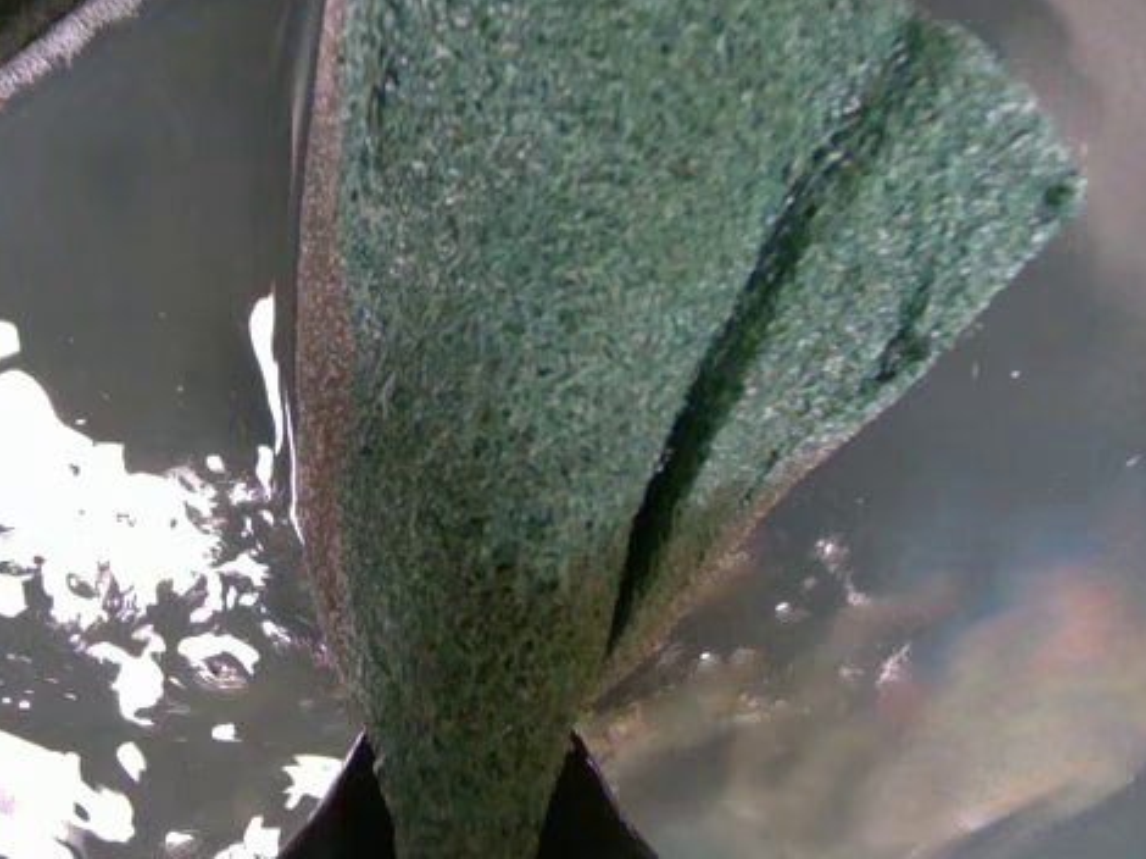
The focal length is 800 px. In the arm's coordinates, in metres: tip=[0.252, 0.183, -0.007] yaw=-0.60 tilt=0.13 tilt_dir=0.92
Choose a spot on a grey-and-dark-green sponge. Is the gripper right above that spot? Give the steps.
Grey-and-dark-green sponge: at (683, 196)
Spot straight below the gripper: (459, 702)
Error right in the picture ≈ 0.020 m
Error up in the picture ≈ 0.060 m
Picture right, in the arm's axes = (cos(yaw), sin(yaw)) = (cos(-0.60), sin(-0.60)) = (0.825, -0.565)
Picture up, in the arm's axes = (-sin(yaw), cos(yaw)) = (0.565, 0.825)
Move = error right × picture right + error up × picture up = 0.020 × (0.825, -0.565) + 0.060 × (0.565, 0.825) = (0.050, 0.038) m
New position = tip + move = (0.252, 0.183) + (0.050, 0.038) = (0.302, 0.221) m
Length of the move = √(0.050² + 0.038²) = 0.063 m
Lined up (within 0.02 m)? 0.063 ≥ 0.02, so no
